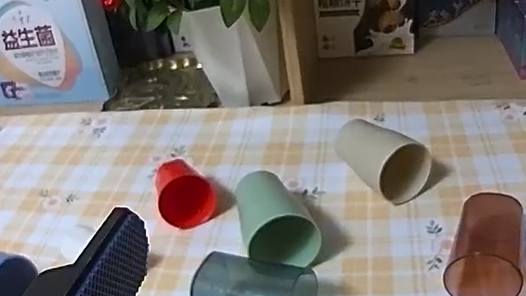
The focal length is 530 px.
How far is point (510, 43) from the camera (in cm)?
89.4
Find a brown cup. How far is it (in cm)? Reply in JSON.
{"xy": [480, 243], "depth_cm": 41.8}
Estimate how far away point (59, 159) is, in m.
0.689
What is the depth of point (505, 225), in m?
0.440
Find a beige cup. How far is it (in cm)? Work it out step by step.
Location: (390, 163)
Endpoints: (342, 126), (424, 187)
Size in pixels = √((424 − 342)² + (187 − 126)²) = 102 px
Actual size ≈ 11.6 cm
Depth = focal length × actual size ÷ size in pixels = 530 × 11.6 ÷ 102 = 60.3 cm
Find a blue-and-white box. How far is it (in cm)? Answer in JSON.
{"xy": [41, 34], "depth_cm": 83.5}
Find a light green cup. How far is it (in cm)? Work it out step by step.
Location: (261, 205)
Endpoints: (241, 226), (309, 213)
Size in pixels = √((309 − 241)² + (226 − 213)²) = 69 px
Actual size ≈ 6.4 cm
Depth = focal length × actual size ÷ size in pixels = 530 × 6.4 ÷ 69 = 49.2 cm
